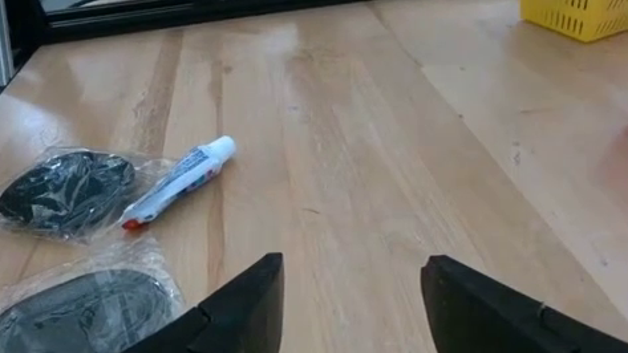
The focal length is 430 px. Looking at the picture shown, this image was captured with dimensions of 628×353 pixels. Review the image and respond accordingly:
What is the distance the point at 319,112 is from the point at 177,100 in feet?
0.445

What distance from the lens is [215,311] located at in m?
0.072

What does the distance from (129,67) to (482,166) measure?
0.372 m

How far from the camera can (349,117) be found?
35.3 cm

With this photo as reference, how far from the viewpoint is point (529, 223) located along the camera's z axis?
24.8 centimetres

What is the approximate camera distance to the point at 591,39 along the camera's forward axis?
420 millimetres

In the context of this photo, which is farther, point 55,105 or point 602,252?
point 55,105

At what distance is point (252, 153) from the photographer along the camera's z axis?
0.322m

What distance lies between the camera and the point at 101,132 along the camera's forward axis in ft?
1.187

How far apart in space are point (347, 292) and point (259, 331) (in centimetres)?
15.0

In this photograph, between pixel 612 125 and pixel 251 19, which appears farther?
pixel 251 19

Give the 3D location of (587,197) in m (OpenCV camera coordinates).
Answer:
(0.167, 0.013, 0.263)

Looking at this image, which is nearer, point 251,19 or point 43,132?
point 43,132

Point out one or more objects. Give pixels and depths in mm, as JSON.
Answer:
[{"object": "tube", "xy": [178, 182], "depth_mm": 274}]

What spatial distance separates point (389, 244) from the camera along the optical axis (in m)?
0.244

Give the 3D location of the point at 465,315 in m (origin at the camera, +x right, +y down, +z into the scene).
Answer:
(0.029, 0.027, 0.082)

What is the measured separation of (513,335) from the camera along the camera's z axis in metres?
0.066

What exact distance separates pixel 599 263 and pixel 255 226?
190mm
